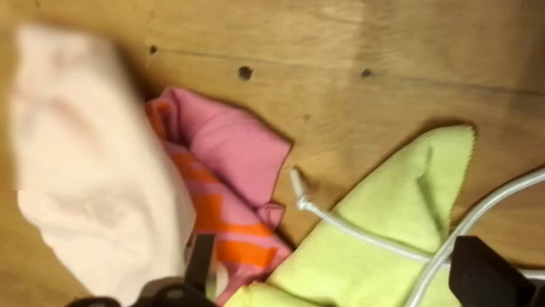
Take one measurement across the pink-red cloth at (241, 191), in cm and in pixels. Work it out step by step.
Real span ≈ 13.9 cm
Edge pixels: (207, 98), (270, 271)
Span in the image = sqrt((270 - 207)^2 + (271 - 98)^2) = 184 px
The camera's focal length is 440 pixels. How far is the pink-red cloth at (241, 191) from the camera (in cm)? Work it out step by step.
Depth = focal length * real span / span in the image = 440 * 13.9 / 184 = 33.2 cm
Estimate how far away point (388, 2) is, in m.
0.233
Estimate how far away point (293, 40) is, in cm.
26.4
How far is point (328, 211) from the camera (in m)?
0.314
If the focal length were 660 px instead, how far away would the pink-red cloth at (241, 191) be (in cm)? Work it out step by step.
Depth = focal length * real span / span in the image = 660 * 13.9 / 184 = 49.9 cm
